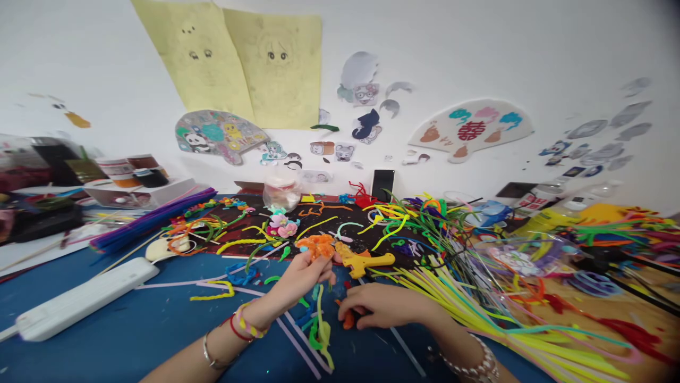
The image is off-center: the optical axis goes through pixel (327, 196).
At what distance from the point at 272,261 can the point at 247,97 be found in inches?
22.93

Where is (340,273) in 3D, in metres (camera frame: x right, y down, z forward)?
(0.028, 0.221, 0.361)

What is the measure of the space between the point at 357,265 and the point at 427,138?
52.2cm

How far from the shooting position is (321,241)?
0.823 feet

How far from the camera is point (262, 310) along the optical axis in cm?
20.9

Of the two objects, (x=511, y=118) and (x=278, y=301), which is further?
(x=511, y=118)

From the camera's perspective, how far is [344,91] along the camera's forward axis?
1.462 ft

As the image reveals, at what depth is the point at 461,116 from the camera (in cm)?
47.0

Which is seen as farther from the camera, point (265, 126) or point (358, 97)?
point (265, 126)

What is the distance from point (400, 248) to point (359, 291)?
0.203 meters

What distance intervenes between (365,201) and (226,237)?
0.440 m

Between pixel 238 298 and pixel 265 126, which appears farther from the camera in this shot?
pixel 265 126

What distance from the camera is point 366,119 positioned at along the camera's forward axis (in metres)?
0.494

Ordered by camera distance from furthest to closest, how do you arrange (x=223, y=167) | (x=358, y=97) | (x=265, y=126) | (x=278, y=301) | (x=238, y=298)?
1. (x=223, y=167)
2. (x=265, y=126)
3. (x=358, y=97)
4. (x=238, y=298)
5. (x=278, y=301)

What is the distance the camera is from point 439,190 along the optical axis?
0.627 m

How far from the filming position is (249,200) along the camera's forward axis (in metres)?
0.606

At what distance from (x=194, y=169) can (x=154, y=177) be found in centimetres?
13.8

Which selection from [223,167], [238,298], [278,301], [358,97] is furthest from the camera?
[223,167]

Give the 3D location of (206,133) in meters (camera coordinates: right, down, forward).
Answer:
(-0.401, -0.275, 0.558)

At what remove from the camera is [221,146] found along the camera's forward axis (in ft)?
1.931

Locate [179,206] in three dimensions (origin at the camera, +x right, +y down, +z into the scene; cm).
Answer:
(-43.6, 4.1, 49.5)

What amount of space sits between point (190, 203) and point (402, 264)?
2.083ft

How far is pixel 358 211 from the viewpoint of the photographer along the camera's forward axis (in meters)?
0.562
